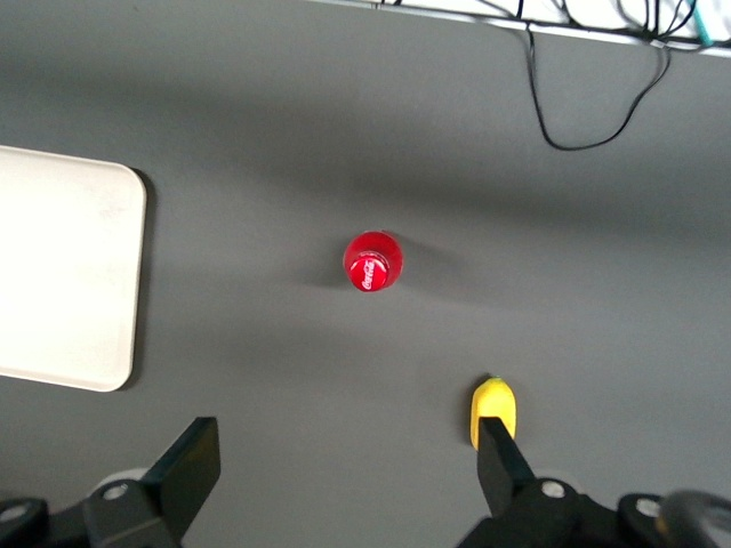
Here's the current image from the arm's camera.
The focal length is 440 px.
<question>distance from the point at (308,23) to the point at (232,460) (inches)? Digits only.</question>
<answer>20.0</answer>
<question>What depth does the camera see the point at (594,156) at (inches)? Digits only.</question>
<answer>18.6</answer>
<question>Taking depth into account, what's the distance between the point at (98,231) and the point at (594,156) (inches)? Digits only.</question>
<answer>22.0</answer>
<question>Estimate the camera's range to the point at (340,489). In inches, please. Digits only.</question>
<answer>20.8</answer>
<question>What depth would a depth sensor at the camera report for the point at (308,23) (inches)? Digits only.</question>
<answer>18.3</answer>
